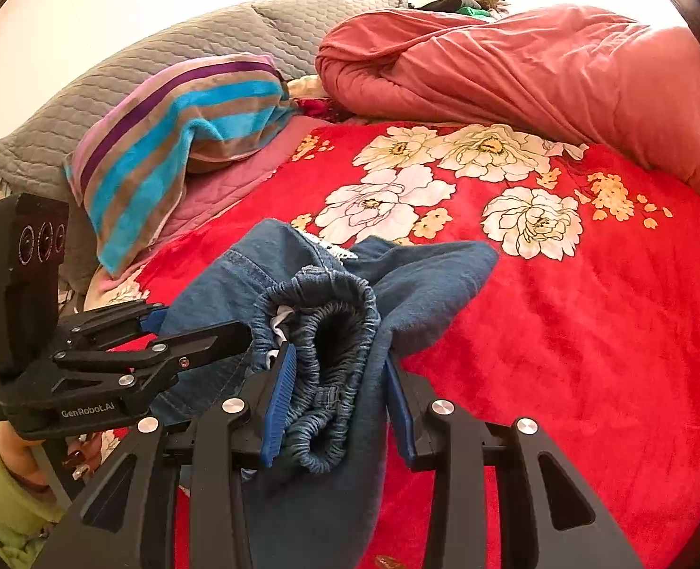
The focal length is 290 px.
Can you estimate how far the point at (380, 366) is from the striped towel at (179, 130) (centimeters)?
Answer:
Around 55.8 cm, point to point.
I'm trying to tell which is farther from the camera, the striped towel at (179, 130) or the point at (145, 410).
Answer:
Farther: the striped towel at (179, 130)
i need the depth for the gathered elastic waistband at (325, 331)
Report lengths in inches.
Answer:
Approximately 5.1 in.
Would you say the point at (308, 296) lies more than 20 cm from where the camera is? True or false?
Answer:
False.
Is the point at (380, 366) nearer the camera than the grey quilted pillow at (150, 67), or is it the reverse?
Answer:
Closer: the point at (380, 366)
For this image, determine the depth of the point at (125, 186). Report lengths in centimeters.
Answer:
Depth: 41.8 cm.
